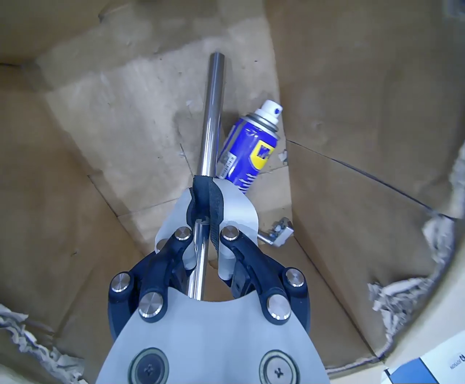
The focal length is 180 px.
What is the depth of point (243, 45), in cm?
15.3
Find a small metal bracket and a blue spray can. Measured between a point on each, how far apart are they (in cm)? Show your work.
Small metal bracket: at (280, 230), depth: about 22.6 cm
Blue spray can: at (250, 149), depth: about 14.8 cm
Difference across the image: about 10.2 cm
Depth difference = 22.6 - 14.8 = 7.8 cm
Total distance = sqrt(difference across the image^2 + depth difference^2) = sqrt(10.2^2 + 7.8^2) = 12.8 cm
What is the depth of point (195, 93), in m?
0.167
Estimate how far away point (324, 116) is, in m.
0.121
